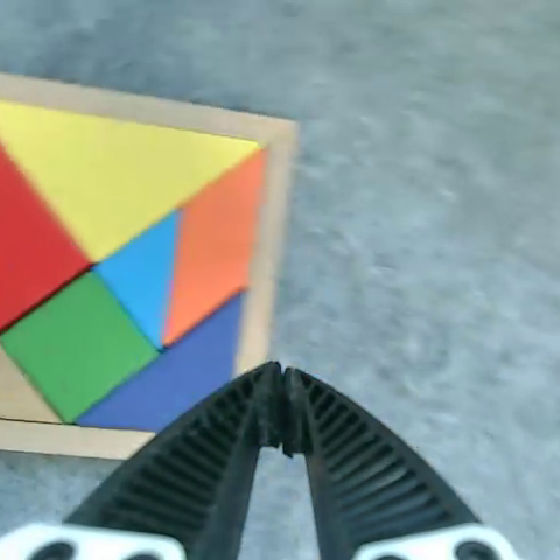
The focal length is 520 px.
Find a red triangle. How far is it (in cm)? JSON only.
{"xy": [2, 256], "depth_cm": 16.6}
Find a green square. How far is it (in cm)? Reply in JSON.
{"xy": [77, 347], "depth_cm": 16.8}
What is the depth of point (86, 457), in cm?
17.3
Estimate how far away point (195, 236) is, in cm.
17.6
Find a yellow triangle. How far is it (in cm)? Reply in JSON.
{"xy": [111, 175], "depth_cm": 17.4}
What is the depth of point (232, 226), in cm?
17.8
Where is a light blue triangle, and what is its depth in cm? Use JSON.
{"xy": [137, 273], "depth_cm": 17.1}
